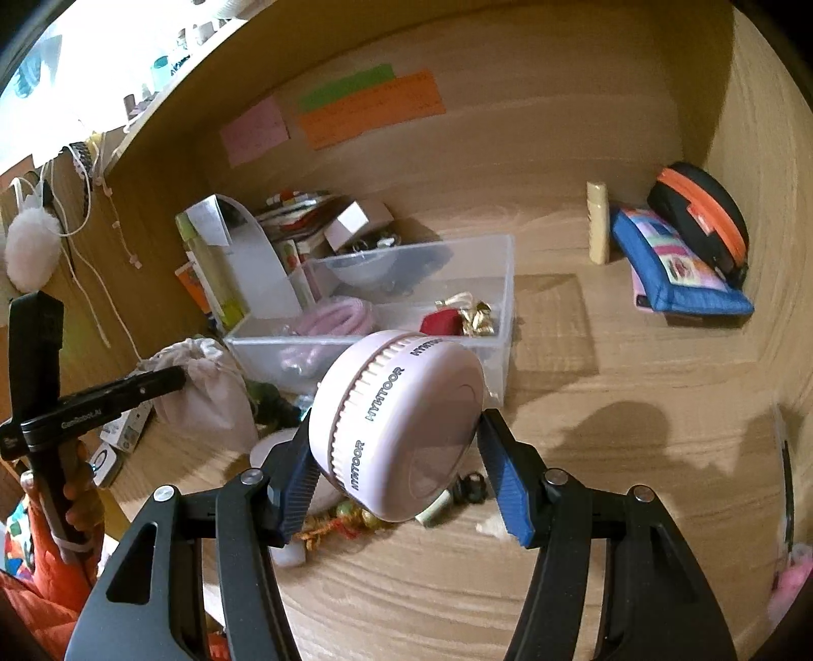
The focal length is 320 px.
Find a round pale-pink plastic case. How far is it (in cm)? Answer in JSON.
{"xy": [401, 427], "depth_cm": 7.4}
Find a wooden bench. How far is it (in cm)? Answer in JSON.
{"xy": [634, 382], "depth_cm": 19.3}
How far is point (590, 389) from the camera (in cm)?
20.5
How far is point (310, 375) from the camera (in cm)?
26.6
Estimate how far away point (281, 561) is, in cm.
16.2
